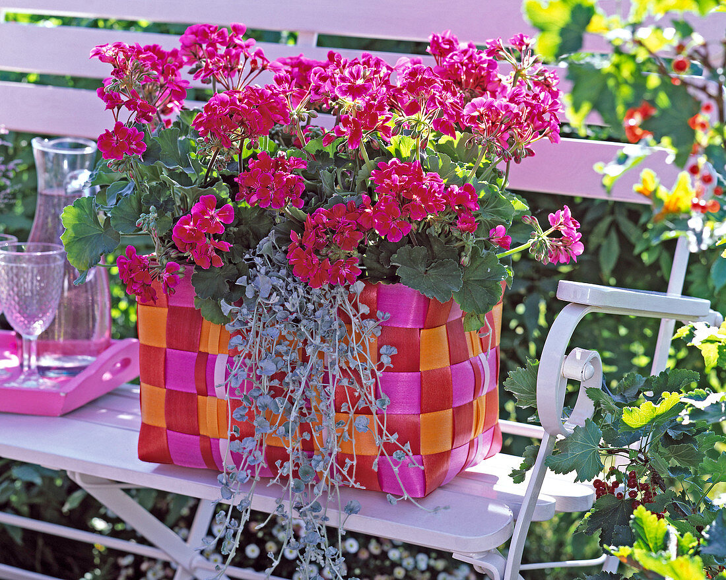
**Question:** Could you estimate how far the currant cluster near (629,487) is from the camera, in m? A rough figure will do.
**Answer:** Approximately 1.10 metres.

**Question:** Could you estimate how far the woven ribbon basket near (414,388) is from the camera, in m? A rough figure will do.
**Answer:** Approximately 1.07 metres.

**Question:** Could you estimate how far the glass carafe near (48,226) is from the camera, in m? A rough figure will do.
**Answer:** Approximately 1.46 metres.

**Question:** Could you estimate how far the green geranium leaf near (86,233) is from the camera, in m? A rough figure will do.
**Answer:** Approximately 1.13 metres.

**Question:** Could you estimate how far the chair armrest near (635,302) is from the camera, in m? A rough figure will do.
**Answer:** Approximately 1.10 metres.

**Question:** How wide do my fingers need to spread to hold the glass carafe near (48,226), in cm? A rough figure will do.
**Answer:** Roughly 10 centimetres.

